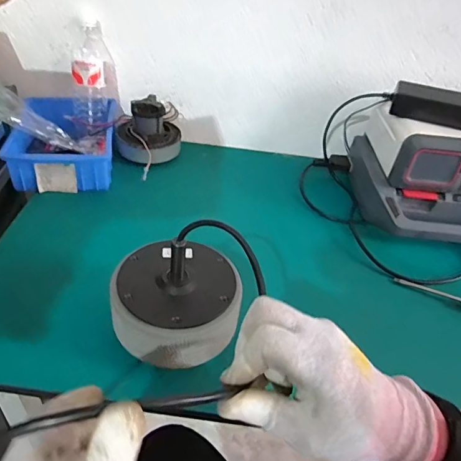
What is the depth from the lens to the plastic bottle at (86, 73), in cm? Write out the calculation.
Edge pixels: (83, 18), (91, 128)
True span across the line of sight ≈ 20.9 cm
Apparent span = √((91 − 83)² + (128 − 18)²) = 110 px
Focal length ≈ 420 px
Distance = focal length × true span ÷ apparent span = 420 × 20.9 ÷ 110 = 79.8 cm
